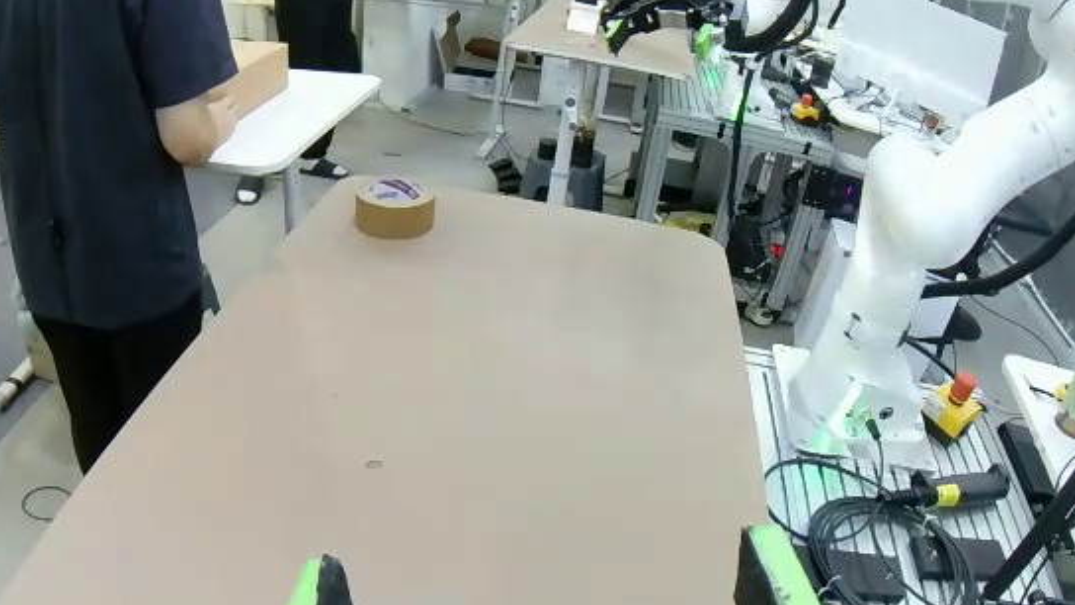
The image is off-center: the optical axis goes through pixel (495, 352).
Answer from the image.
Estimate the camera-relative 3D coordinates of the tape roll. Units: centimetres. Axes: x right, y down, z forward.
=> (-13.1, -18.8, 91.5)
